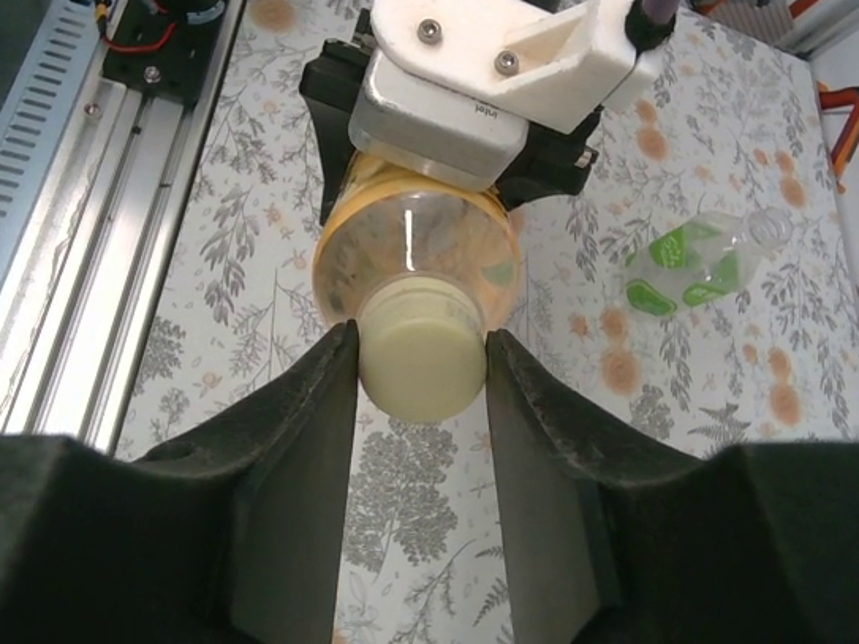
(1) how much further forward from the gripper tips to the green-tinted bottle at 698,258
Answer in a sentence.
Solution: The axial distance from the jaws to the green-tinted bottle at 698,258 is 234 millimeters.
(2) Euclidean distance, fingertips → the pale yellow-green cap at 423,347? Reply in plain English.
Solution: Straight-line range from the fingertips to the pale yellow-green cap at 423,347: 10 millimeters.
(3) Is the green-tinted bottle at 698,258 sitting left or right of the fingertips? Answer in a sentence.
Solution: Horizontally, the green-tinted bottle at 698,258 is offset from the gripper to the right.
